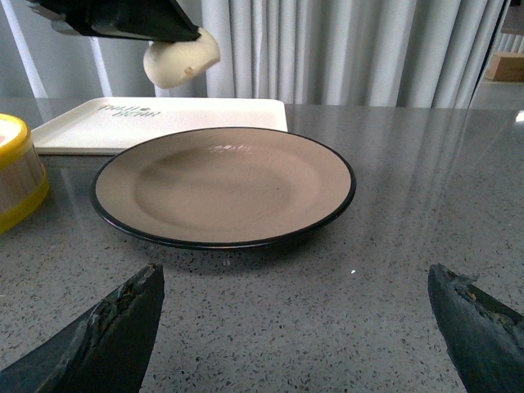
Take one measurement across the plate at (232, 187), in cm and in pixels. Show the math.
Physical size ≈ 21.0 cm
Edge pixels: (91, 197), (355, 179)
Size in pixels = √((355 − 91)² + (197 − 179)²) = 265 px
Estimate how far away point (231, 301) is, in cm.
22.0
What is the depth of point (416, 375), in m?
0.176
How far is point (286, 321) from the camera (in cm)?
20.6
